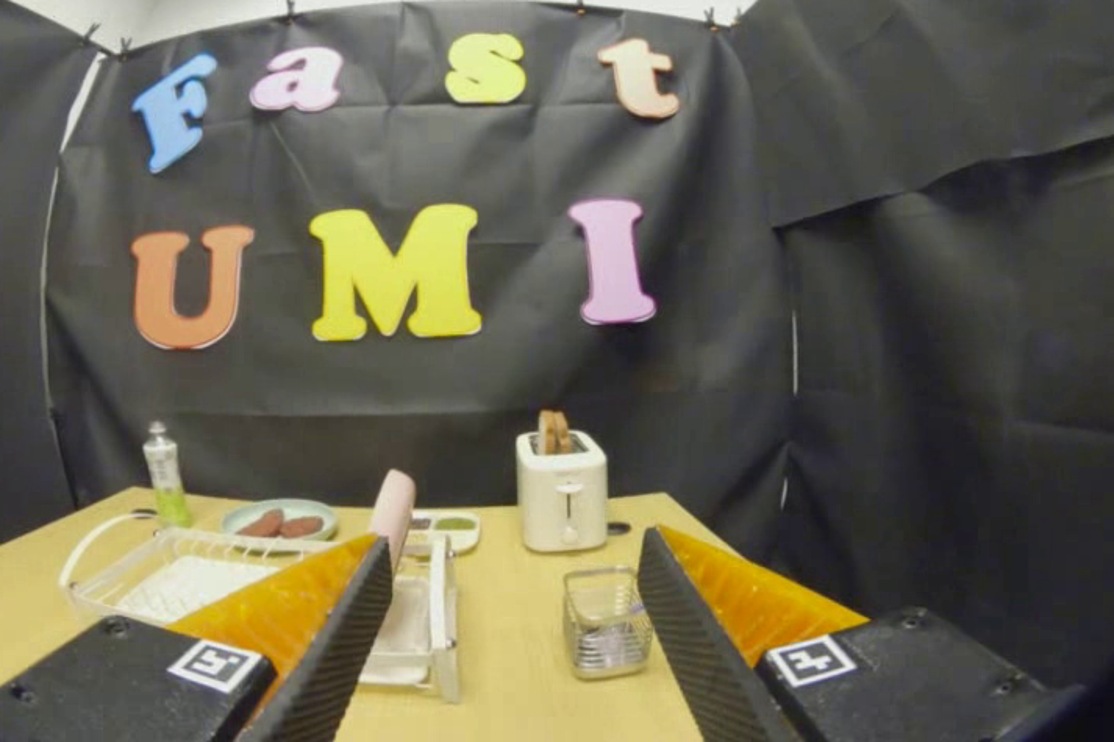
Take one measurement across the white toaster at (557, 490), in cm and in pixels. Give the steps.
Physical size ≈ 12.4 cm
Edges: (517, 492), (606, 489)
Apparent size = √((606 - 517)² + (492 - 489)²) = 89 px
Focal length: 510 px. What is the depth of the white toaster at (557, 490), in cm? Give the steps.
Depth = focal length · physical size / apparent size = 510 · 12.4 / 89 = 71.1 cm
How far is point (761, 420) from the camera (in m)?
1.023
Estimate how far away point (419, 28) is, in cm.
99.6
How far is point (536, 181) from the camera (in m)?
1.025
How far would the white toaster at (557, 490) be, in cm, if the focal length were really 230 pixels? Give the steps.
Depth = focal length · physical size / apparent size = 230 · 12.4 / 89 = 32.0 cm
